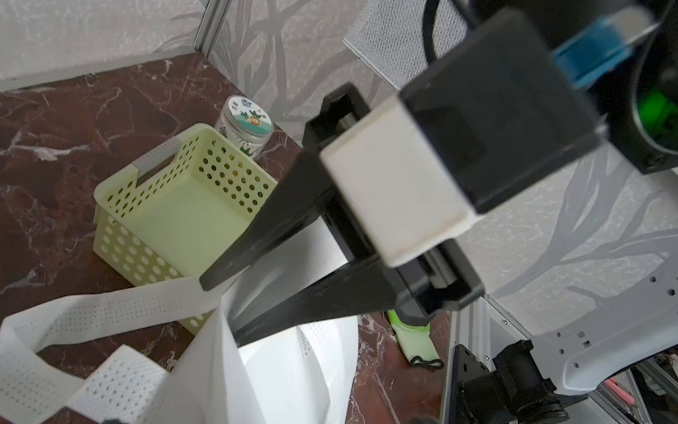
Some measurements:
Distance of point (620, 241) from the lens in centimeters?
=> 75.3 cm
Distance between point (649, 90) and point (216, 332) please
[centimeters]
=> 20.6 cm
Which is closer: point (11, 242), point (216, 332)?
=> point (216, 332)
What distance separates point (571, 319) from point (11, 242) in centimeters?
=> 97.2 cm
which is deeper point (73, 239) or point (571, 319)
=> point (571, 319)
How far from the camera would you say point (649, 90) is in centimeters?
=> 18.5 cm
